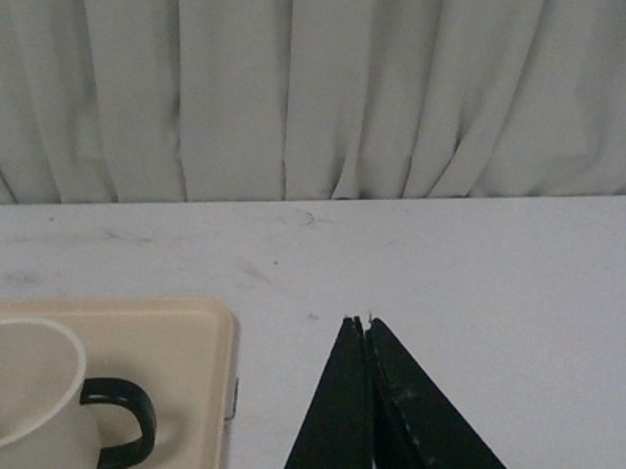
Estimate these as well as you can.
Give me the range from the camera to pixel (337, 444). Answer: 0.073 metres
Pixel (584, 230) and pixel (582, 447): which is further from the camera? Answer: pixel (584, 230)
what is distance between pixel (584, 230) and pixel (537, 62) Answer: 0.172 metres
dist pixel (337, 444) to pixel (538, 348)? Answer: 0.444 metres
